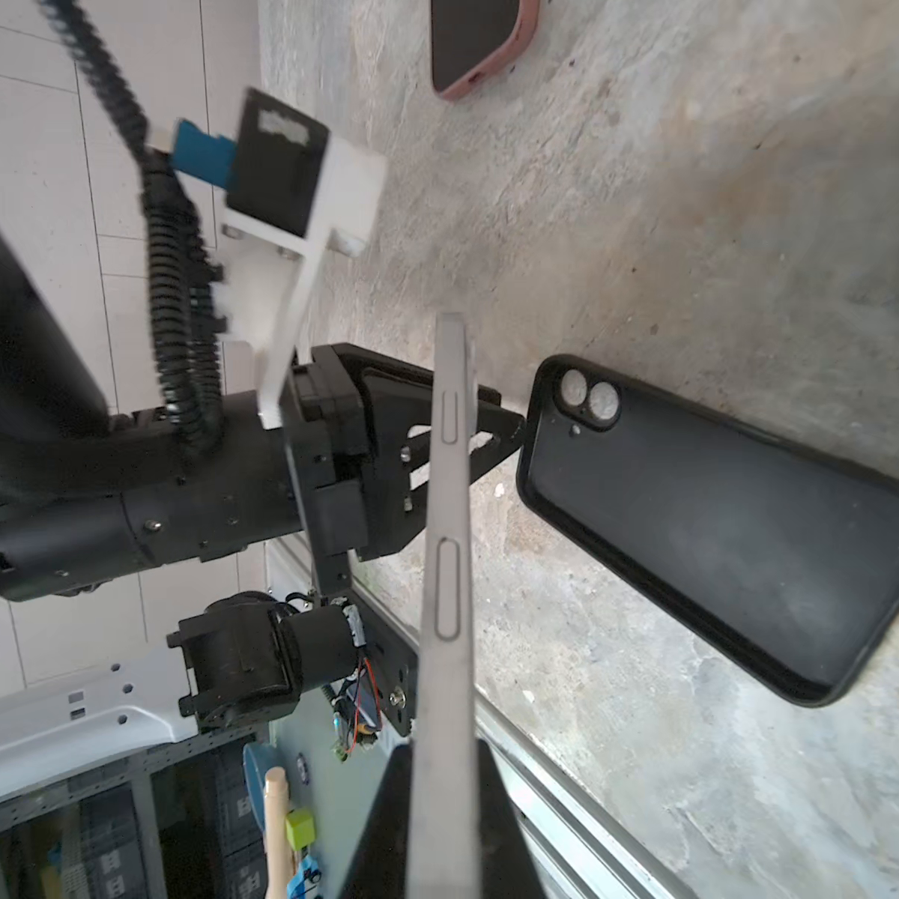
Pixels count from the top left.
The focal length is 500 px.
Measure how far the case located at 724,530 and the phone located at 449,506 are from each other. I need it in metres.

0.143 metres or so.

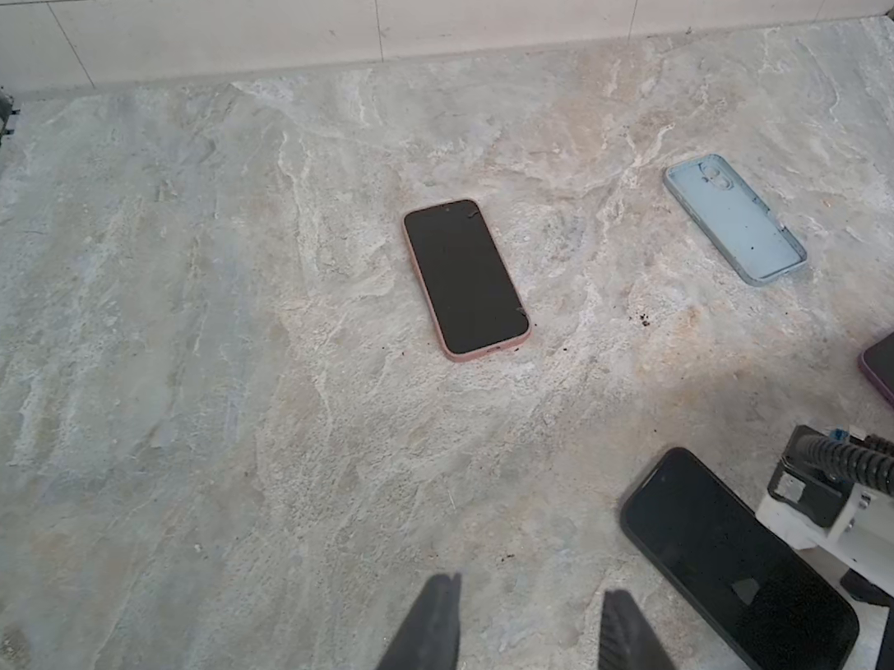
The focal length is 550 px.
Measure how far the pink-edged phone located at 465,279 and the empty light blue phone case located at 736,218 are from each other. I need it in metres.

0.279 metres or so.

